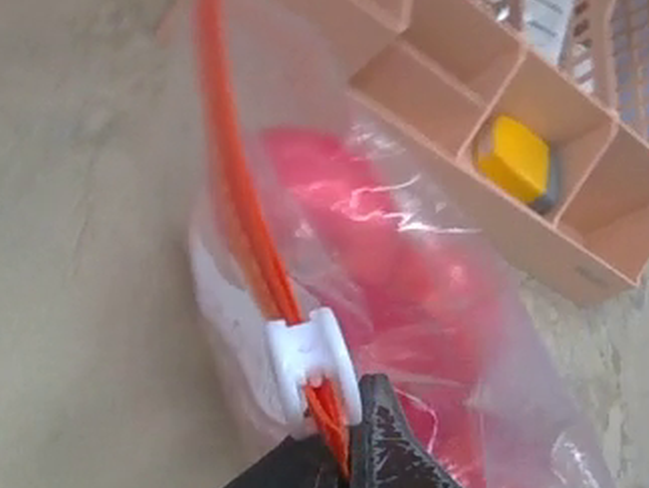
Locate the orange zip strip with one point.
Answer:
(236, 153)

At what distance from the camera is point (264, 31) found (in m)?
0.349

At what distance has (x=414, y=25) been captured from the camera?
1.379ft

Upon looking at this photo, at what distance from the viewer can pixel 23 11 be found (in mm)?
345

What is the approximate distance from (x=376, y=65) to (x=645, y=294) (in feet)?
1.001

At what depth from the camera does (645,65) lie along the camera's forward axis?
22.38 inches

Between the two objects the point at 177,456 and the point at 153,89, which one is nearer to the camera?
the point at 177,456

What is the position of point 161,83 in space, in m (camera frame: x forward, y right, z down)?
(0.375, -0.075, -0.075)

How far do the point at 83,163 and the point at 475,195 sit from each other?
0.211 meters

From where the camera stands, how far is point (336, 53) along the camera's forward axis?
36.9 cm

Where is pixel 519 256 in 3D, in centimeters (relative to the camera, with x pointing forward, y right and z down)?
(47.6, 12.1, 0.8)

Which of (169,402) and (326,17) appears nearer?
(169,402)

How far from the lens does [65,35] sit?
35.3cm

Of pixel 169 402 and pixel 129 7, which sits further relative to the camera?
pixel 129 7

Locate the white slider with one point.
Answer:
(306, 360)

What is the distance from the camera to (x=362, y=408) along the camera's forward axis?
0.120 metres

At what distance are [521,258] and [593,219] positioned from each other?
0.289 ft

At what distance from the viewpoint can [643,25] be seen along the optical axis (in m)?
0.590
